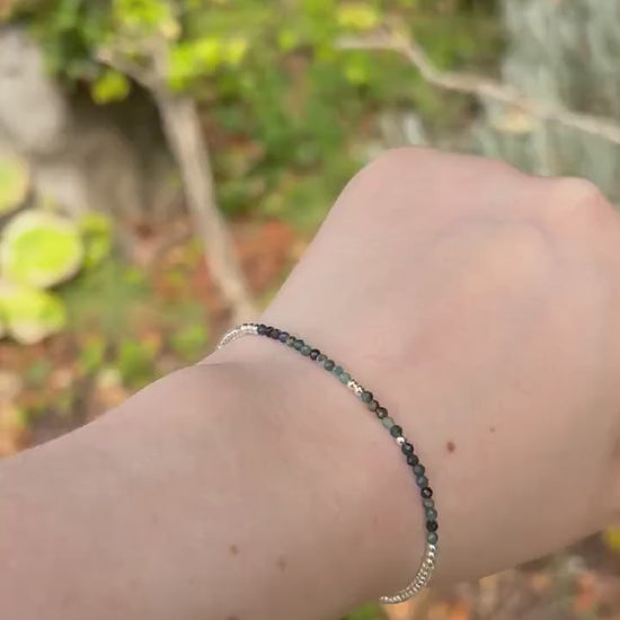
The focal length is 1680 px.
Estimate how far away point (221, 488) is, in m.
0.28
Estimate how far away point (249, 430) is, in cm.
28.7
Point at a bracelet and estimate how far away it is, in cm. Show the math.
Location: (387, 424)
Endpoints: (265, 325), (434, 568)
Apparent size = √((434 - 265)² + (568 - 325)²) = 296 px
Real size ≈ 5.3 cm
Distance from the camera = focal length × real size / apparent size = 1680 × 5.3 / 296 = 30.1 cm
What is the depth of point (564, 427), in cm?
30.6
